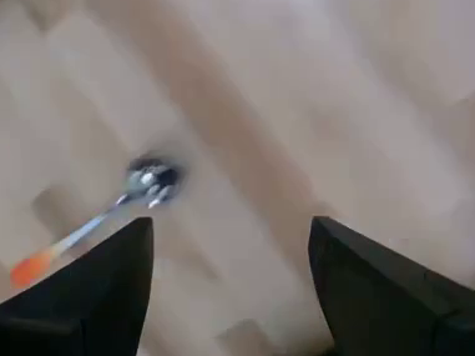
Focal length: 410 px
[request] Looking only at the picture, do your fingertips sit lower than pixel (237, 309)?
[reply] No.
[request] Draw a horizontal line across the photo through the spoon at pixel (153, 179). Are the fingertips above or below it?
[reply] Below.
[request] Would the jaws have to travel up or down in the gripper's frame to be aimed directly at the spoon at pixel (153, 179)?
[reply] Down.
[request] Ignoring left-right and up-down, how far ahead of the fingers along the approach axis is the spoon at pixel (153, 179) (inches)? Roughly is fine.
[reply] 6 inches.
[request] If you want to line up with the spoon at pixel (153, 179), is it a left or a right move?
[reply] Left.
